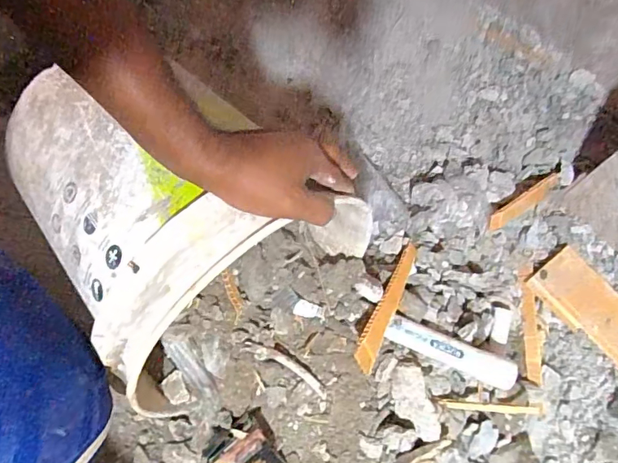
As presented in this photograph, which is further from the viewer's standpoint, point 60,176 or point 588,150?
point 588,150

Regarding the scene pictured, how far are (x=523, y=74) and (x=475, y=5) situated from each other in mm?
174

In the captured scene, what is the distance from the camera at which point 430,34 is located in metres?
0.90

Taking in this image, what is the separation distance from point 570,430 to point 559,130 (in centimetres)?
48.0

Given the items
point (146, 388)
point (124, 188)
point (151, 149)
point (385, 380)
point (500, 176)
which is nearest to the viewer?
point (151, 149)

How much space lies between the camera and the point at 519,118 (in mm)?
808

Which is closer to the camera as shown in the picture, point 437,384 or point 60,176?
point 60,176

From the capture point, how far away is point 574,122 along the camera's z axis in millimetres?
846

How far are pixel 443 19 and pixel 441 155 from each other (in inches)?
12.32

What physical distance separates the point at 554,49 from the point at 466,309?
21.64 inches

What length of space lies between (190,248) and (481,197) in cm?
46.4

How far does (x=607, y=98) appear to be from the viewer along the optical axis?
0.85 m

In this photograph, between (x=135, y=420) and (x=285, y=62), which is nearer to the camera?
(x=135, y=420)

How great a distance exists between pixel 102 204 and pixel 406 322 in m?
0.37

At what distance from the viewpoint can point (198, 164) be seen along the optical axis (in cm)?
35.4

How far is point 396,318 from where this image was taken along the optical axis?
59.8 centimetres

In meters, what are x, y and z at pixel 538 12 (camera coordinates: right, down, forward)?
(0.418, -0.399, 0.890)

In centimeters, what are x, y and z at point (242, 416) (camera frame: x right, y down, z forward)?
(-7.5, 20.8, 54.2)

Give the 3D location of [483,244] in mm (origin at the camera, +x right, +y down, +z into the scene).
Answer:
(245, 19, 685)

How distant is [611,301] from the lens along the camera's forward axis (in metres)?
0.70

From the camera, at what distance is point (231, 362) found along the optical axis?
53.6 centimetres

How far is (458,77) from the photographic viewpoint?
852 millimetres

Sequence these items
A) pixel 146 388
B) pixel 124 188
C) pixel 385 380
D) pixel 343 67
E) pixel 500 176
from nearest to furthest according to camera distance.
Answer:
pixel 124 188 → pixel 146 388 → pixel 385 380 → pixel 500 176 → pixel 343 67
